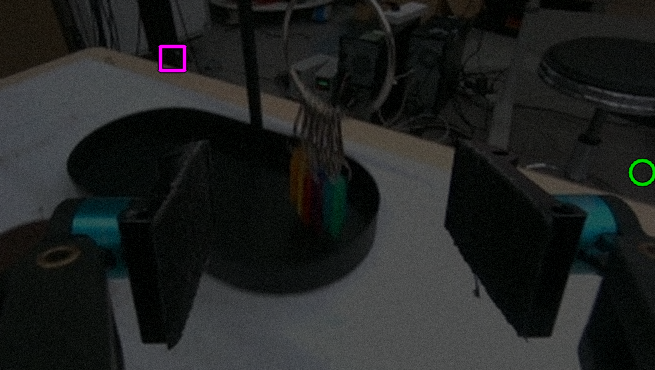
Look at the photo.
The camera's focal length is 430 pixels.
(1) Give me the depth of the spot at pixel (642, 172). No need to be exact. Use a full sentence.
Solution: From where the picture was taken, the spot at pixel (642, 172) is about 153 cm away.
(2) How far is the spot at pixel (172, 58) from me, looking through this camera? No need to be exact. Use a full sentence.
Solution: The camera sees the spot at pixel (172, 58) at a depth of 145 cm.
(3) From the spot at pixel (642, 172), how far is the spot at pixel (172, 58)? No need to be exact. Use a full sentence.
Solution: A string stretched from the spot at pixel (642, 172) to the spot at pixel (172, 58) would measure 165 cm.
